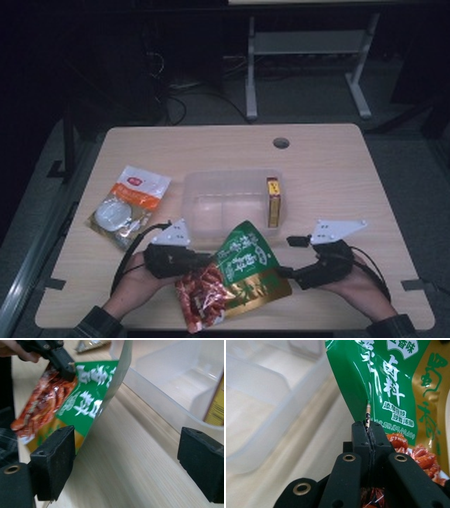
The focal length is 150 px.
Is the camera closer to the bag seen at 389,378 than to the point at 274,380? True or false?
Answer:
true
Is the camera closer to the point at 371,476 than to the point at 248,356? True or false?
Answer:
true
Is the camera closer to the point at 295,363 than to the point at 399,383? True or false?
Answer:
false
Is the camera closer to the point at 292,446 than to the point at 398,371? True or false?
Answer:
false
